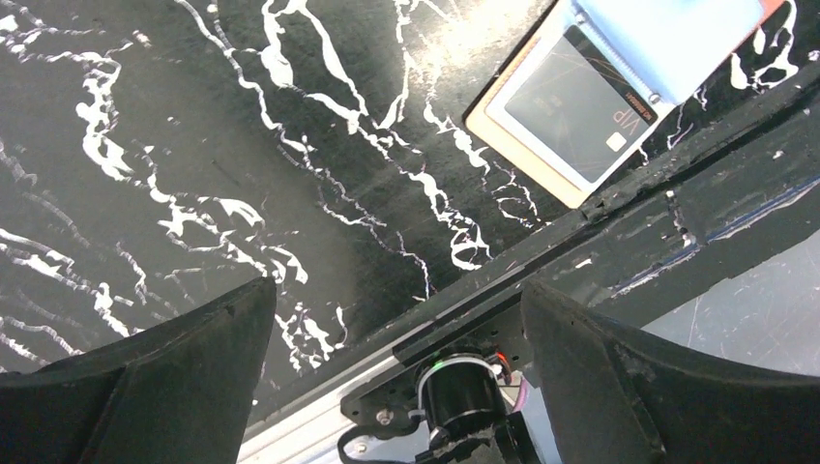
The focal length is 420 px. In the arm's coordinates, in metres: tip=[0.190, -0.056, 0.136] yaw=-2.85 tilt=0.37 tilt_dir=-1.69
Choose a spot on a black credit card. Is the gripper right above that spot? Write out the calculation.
Black credit card: pixel (576, 103)
Going straight down, the gripper lands at: (367, 164)
Error right in the picture ≈ 0.118 m
Error up in the picture ≈ 0.036 m
Picture right, in the arm's axes = (cos(yaw), sin(yaw)) = (cos(-2.85), sin(-2.85)) = (-0.958, -0.287)
Picture up, in the arm's axes = (-sin(yaw), cos(yaw)) = (0.287, -0.958)
Move = error right * picture right + error up * picture up = 0.118 * (-0.958, -0.287) + 0.036 * (0.287, -0.958) = (-0.103, -0.068) m
New position = tip + move = (0.190, -0.056) + (-0.103, -0.068) = (0.087, -0.124) m
Distance to move = sqrt((-0.103)^2 + (-0.068)^2) = 0.123 m
Lined up (within 0.02 m)? 0.123 >= 0.02, so no
